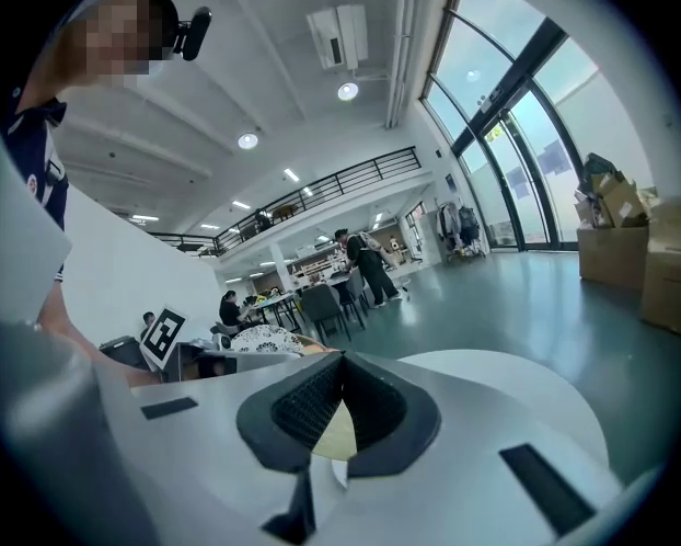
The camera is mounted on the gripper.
Relative to the camera, pixel (x=231, y=135) sits at a depth of 3.90 m.
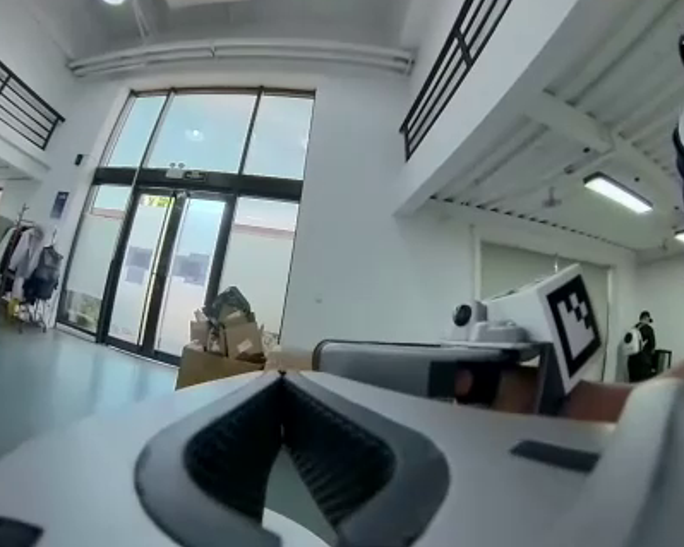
Relative to the camera, pixel (x=59, y=242) sits at a depth of 2.33 m.
